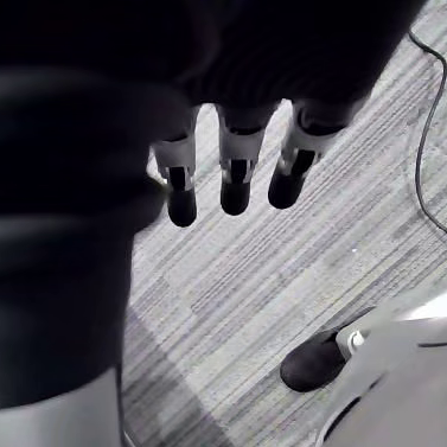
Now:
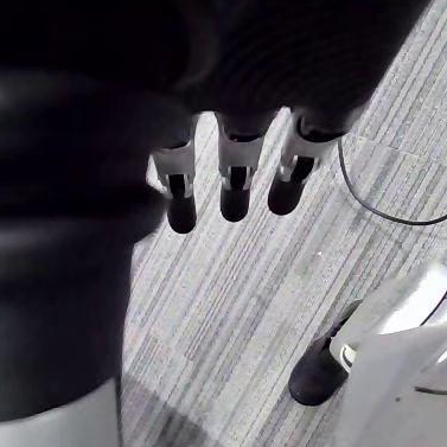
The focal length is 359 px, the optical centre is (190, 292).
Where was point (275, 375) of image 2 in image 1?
[271, 352]
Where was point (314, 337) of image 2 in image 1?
[321, 328]
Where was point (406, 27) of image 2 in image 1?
on the gripper
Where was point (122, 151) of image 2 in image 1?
on the gripper
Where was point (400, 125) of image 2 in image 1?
out of view
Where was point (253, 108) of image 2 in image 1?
on the gripper
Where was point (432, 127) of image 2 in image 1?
out of view
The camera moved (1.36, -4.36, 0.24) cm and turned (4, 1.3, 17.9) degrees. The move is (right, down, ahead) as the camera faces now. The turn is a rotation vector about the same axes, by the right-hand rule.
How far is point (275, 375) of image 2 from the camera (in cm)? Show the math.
In image 1: (271, 352)
Lens distortion: small
With the camera's turn undone = (271, 352) rotated by (-4, -1.3, -17.9) degrees = (282, 350)
Disparity in y = 350 - 375 = -25 px
Pixels from centre = 350 - 292 = 58 px
Depth = (focal length * move down - pixels from centre * move ahead) / disparity = (359 * (-4.36) - 58 * 0.24) / (-25) = (-1565.24 - 13.92) / (-25) = -1579.16 / (-25) = 63.2 cm
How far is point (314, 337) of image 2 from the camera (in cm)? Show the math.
In image 1: (321, 328)
Lens distortion: small
With the camera's turn undone = (321, 328) rotated by (-4, -1.3, -17.9) degrees = (321, 312)
Disparity in y = 312 - 337 = -25 px
Pixels from centre = 312 - 292 = 20 px
Depth = (focal length * move down - pixels from centre * move ahead) / disparity = (359 * (-4.36) - 20 * 0.24) / (-25) = (-1565.24 - 4.8) / (-25) = -1570.04 / (-25) = 62.8 cm
